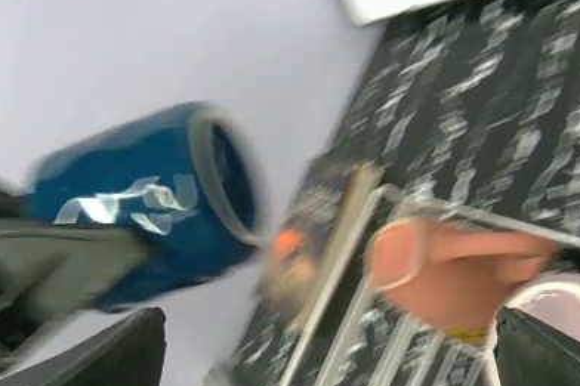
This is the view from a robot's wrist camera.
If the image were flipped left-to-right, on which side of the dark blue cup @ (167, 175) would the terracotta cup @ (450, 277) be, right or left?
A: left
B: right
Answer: A
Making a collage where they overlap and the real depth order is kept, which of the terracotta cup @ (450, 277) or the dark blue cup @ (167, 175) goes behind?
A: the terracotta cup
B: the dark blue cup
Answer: A
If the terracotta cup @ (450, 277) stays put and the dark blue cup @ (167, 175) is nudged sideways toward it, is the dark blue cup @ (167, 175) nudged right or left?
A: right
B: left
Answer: A
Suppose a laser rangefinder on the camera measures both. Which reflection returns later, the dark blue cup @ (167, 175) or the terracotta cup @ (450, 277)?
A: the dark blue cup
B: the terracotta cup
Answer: B
